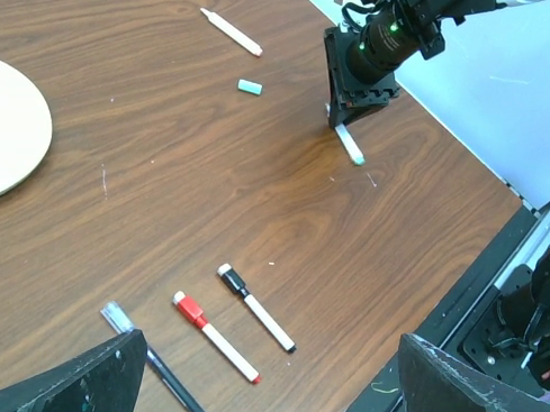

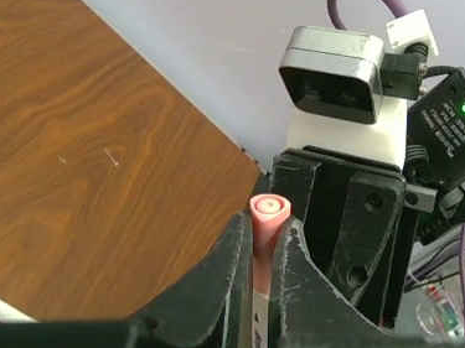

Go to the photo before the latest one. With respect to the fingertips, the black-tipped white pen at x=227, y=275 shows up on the left side of the frame.
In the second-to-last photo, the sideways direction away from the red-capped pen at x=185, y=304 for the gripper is right.
